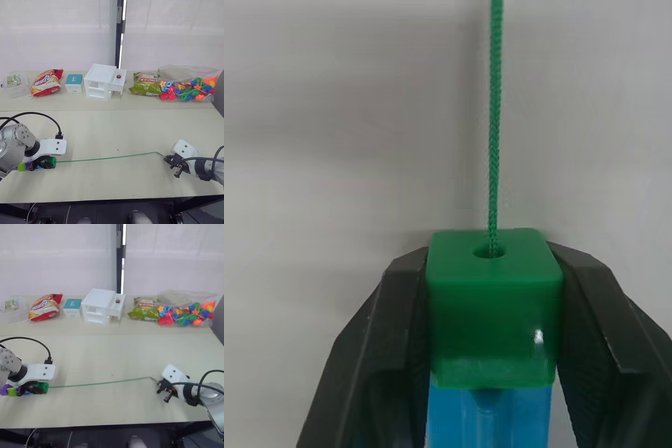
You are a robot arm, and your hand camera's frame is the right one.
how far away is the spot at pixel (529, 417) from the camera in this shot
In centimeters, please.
9 cm

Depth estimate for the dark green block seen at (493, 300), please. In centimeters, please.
7 cm

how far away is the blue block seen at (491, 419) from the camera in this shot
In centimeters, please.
9 cm

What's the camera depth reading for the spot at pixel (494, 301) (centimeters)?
7 cm

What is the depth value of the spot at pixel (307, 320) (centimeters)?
11 cm

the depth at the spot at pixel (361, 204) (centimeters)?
10 cm

